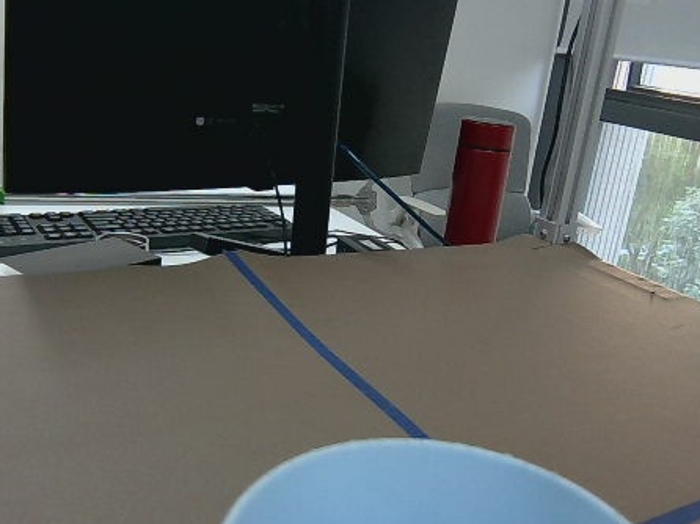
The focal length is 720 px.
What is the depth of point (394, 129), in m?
0.89
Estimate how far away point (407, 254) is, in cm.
70.2
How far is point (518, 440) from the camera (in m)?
0.40
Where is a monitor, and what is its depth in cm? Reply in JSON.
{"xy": [228, 58], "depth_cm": 70.5}
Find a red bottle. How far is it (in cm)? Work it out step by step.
Location: (479, 181)
Opposite edges: (452, 180), (505, 189)
Size in pixels = sqrt((505 - 452)^2 + (189 - 180)^2) = 54 px
Physical size: about 6.1 cm
Distance from the camera = focal length * physical size / size in pixels = 720 * 6.1 / 54 = 81.3 cm
